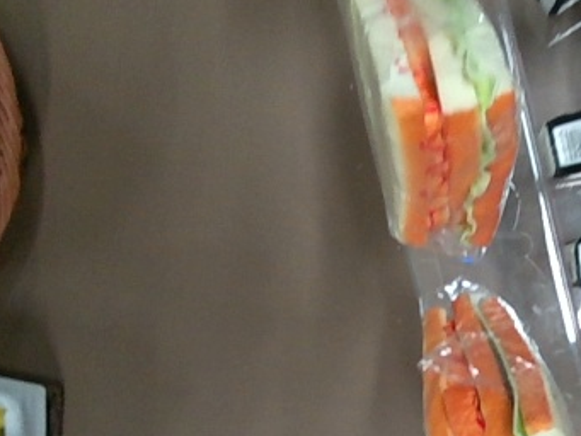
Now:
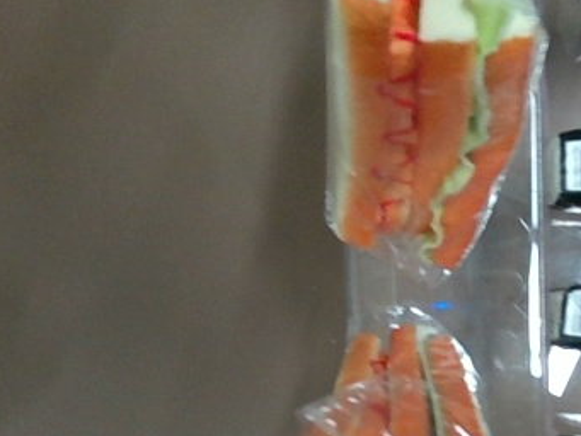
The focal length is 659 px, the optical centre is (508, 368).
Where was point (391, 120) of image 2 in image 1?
[429, 160]
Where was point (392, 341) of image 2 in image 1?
[455, 309]
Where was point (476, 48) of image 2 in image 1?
[479, 107]
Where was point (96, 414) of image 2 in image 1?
[228, 417]
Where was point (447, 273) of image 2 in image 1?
[484, 250]
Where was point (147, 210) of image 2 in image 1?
[230, 247]
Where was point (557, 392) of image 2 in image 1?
out of view
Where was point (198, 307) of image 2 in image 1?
[287, 316]
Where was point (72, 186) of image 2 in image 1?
[169, 241]
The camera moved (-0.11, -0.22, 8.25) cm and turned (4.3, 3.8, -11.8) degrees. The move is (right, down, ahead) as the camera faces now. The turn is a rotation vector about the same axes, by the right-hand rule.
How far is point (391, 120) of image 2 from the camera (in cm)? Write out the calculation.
Same point in image 1: (429, 160)
Lens distortion: small
Without the rotation = (429, 160) rotated by (-4.3, -3.8, 11.8) degrees = (426, 196)
Parallax in y = 196 - 120 = 76 px
Pixels from centre = 196 - 368 = -172 px
Depth = (focal length * move down - pixels from centre * move ahead) / parallax = (659 * (-0.22) - (-172) * 8.25) / 76 = (-144.98 - (-1419)) / 76 = 1274.02 / 76 = 16.8 cm
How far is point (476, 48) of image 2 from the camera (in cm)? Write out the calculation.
Same point in image 1: (479, 107)
Lens distortion: small
Without the rotation = (479, 107) rotated by (-4.3, -3.8, 11.8) degrees = (484, 157)
Parallax in y = 157 - 48 = 109 px
Pixels from centre = 157 - 368 = -211 px
Depth = (focal length * move down - pixels from centre * move ahead) / parallax = (659 * (-0.22) - (-211) * 8.25) / 109 = (-144.98 - (-1740.75)) / 109 = 1595.77 / 109 = 14.6 cm
